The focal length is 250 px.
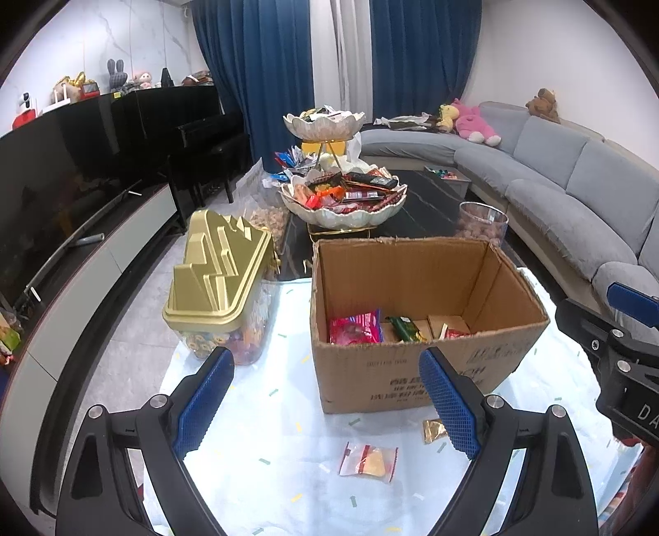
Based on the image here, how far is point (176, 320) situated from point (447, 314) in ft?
1.29

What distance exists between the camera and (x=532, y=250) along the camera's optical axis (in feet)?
3.11

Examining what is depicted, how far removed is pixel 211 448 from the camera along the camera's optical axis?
0.790ft

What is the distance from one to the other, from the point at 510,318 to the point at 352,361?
0.689 ft

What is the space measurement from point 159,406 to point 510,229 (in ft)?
5.37

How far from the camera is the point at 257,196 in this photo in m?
0.54

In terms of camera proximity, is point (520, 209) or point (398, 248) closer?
point (398, 248)

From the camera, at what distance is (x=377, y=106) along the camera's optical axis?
210.6 cm

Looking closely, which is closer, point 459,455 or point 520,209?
point 459,455

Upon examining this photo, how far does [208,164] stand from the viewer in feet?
5.51

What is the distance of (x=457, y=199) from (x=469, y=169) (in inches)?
37.25

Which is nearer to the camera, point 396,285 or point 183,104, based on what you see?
point 396,285

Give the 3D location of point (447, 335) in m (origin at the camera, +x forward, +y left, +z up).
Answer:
(0.319, -0.169, -0.078)

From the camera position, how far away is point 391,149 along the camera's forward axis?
166.5 centimetres

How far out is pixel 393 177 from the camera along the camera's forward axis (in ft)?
1.90

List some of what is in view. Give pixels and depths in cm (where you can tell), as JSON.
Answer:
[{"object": "gold lid", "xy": [218, 280], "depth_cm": 28.7}, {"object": "open cardboard box", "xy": [416, 375]}, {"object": "yellow snack", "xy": [369, 459], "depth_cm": 22.6}]

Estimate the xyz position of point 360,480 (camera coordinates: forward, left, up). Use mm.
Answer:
(213, -37, -221)

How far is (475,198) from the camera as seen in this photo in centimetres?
150.9
